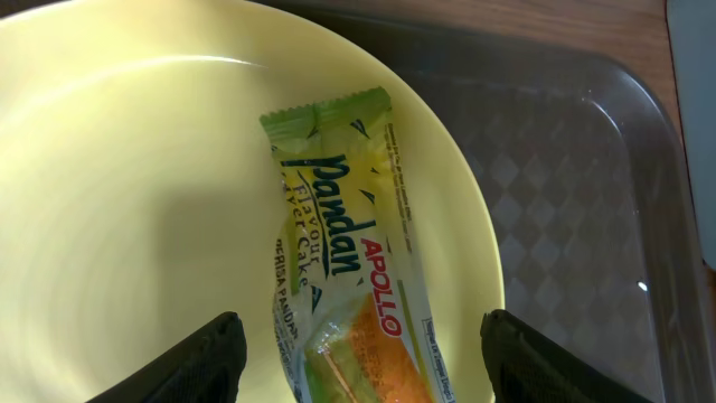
For the jaws to point directly at the round yellow plate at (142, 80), the camera frame direction is up.
For the jaws to point directly at the black tray at (557, 123), the camera frame direction is up.
For the jaws to point directly at the yellow-green snack wrapper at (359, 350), the camera frame direction is down.
Compared with the fingertips, the round yellow plate sits off to the side by 3 inches left.
With respect to the gripper tips, the lateral displacement of the black tray at (557, 123) is 4 inches right.
